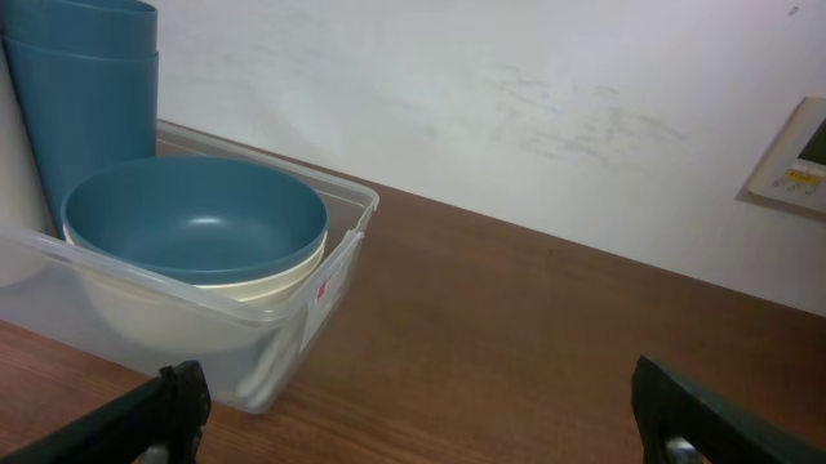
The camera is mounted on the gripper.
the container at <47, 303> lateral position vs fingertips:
22.3 centimetres left
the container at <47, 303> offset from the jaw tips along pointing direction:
13.9 centimetres
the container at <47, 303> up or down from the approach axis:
down
